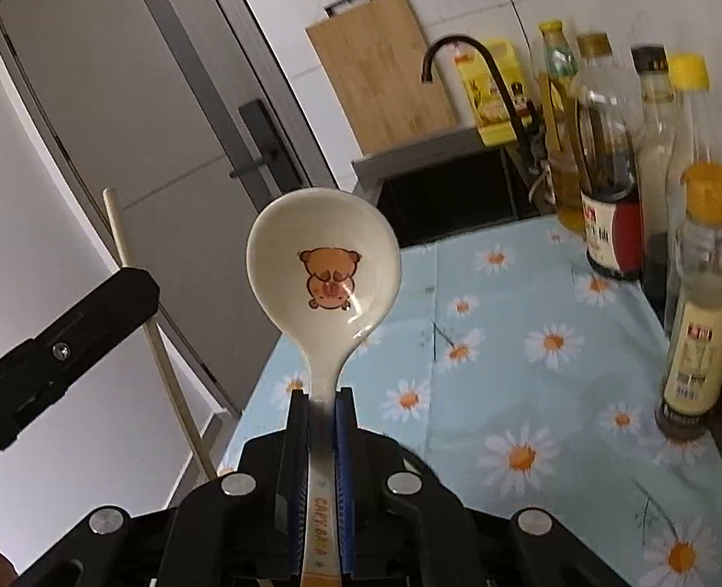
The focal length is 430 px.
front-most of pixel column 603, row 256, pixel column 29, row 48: pixel column 603, row 256
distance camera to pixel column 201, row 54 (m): 0.967
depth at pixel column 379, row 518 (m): 0.072
